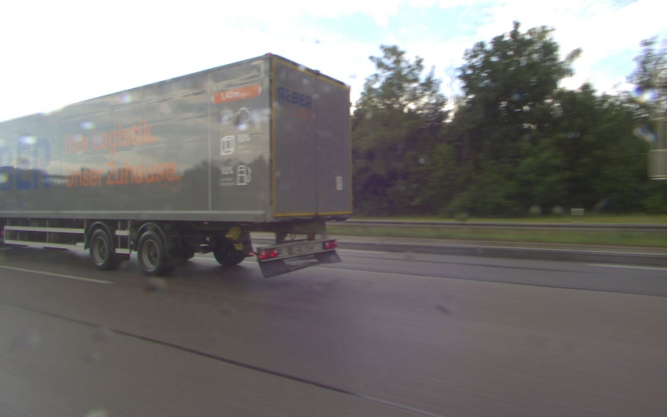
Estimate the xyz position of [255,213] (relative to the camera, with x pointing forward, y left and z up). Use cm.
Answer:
(774, 135, -7)

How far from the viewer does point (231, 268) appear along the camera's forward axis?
10609 millimetres

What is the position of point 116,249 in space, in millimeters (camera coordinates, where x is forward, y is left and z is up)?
(10394, 4973, -908)

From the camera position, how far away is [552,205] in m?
28.9

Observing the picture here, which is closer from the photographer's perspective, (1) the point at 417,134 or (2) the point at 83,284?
(2) the point at 83,284

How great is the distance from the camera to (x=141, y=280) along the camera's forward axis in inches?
358

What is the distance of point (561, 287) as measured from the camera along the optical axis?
7.42 metres

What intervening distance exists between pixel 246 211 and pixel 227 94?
2.13 m

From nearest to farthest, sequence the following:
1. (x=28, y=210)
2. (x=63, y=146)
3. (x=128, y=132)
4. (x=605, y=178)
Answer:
(x=128, y=132)
(x=63, y=146)
(x=28, y=210)
(x=605, y=178)

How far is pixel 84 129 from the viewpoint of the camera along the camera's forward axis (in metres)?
11.2

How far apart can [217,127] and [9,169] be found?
30.8 ft

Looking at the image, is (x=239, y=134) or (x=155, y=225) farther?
(x=155, y=225)

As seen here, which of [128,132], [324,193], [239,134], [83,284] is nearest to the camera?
[324,193]

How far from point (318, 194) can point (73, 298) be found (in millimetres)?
4356

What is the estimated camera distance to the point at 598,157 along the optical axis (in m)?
28.8

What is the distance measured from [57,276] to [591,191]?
3223 centimetres

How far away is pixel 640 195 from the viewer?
2610 cm

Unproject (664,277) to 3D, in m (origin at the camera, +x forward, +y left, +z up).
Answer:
(8.62, -6.95, -1.39)

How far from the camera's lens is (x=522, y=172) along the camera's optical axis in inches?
1095

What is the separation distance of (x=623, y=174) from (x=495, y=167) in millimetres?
7758

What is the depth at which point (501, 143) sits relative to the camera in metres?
29.6

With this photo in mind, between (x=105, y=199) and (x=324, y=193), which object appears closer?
(x=324, y=193)

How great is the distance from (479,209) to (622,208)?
9357mm
